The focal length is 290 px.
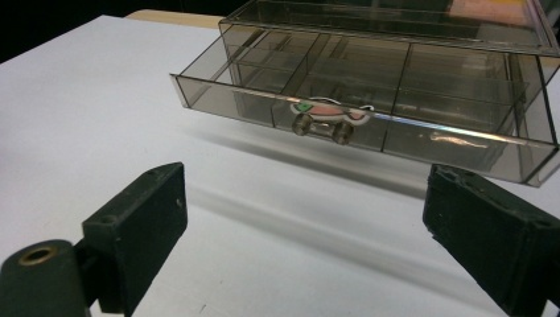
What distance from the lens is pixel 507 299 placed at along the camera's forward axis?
2.64 inches

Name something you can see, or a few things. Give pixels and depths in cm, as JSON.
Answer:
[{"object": "small handle", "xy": [322, 127], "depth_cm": 17.1}]

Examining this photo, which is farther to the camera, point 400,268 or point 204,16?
point 204,16

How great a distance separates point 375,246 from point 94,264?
7.19 inches

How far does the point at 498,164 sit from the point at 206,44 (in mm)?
423

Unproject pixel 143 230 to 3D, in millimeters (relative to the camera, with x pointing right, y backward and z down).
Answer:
(-33, -70, 18)

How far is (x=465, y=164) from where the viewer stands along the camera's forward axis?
0.155 metres

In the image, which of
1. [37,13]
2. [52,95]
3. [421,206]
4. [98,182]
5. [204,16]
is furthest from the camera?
[37,13]

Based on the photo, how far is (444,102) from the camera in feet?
0.653

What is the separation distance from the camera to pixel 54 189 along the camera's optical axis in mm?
266

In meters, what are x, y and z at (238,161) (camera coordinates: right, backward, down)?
(-0.039, -0.272, 0.004)

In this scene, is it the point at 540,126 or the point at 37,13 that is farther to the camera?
the point at 37,13

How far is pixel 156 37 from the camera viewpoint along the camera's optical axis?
488 millimetres

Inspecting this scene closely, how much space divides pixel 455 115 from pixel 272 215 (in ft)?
0.491

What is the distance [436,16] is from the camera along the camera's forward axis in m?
0.246

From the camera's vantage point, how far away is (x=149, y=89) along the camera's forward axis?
0.374 m

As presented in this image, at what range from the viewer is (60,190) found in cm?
26.5

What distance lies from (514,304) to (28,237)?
1.015 ft
